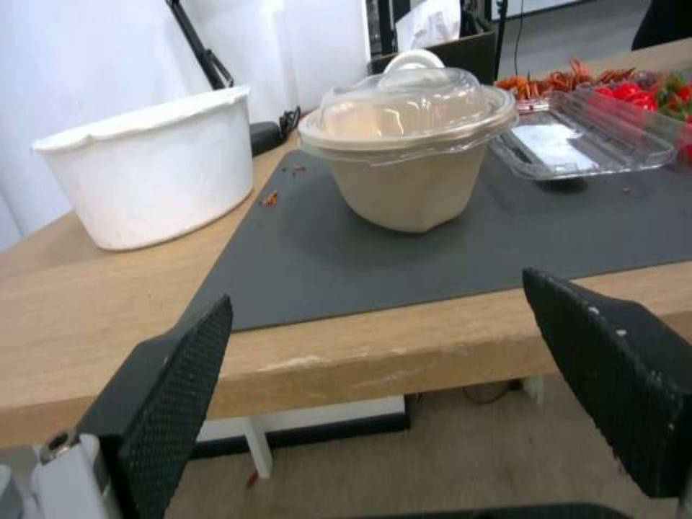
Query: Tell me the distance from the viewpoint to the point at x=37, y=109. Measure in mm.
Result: Looks like 800 mm.
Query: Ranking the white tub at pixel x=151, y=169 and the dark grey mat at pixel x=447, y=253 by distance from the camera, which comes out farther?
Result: My answer is the white tub.
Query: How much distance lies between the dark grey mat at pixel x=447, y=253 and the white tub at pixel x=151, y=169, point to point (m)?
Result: I'd say 0.277 m.
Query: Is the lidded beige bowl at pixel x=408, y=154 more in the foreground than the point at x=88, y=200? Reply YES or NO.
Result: YES
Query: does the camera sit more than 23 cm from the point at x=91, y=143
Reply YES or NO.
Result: YES
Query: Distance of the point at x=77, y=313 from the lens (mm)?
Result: Roughly 289 mm.
